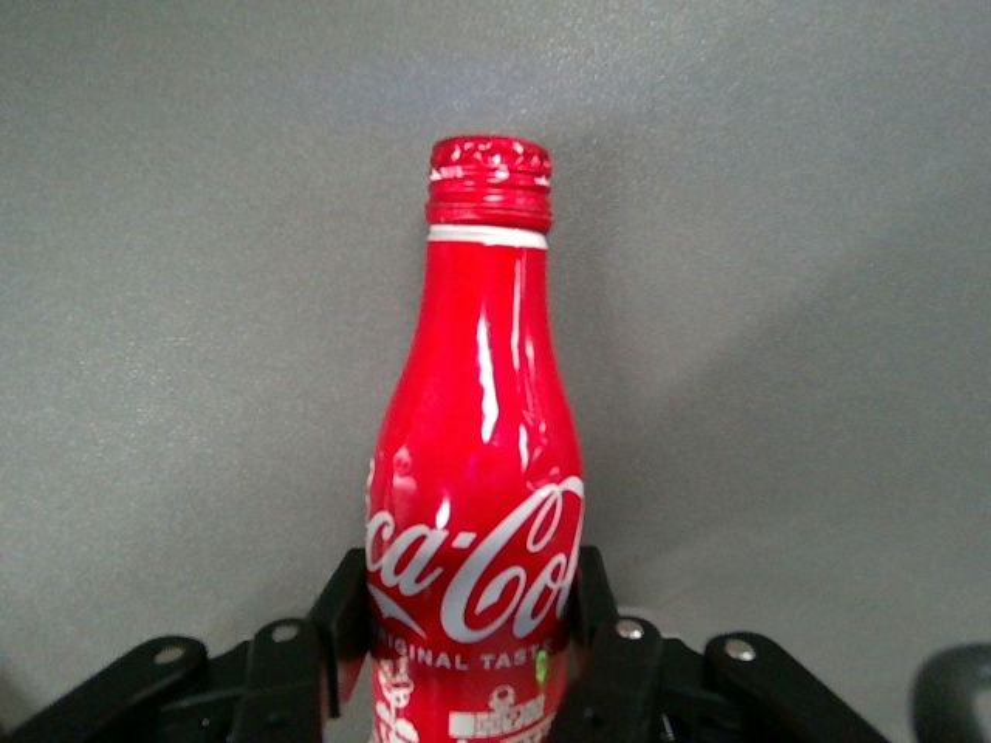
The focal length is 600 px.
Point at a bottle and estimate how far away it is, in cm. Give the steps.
Position in the image: (476, 491)
Edges: (378, 439), (575, 439)
Size in the image = 575 - 378 = 197 px
Actual size ≈ 4.1 cm
Distance from the camera = focal length * actual size / size in the image = 600 * 4.1 / 197 = 12.5 cm
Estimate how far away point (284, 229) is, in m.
0.16
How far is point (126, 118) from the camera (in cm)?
15.3
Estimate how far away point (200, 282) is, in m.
0.16
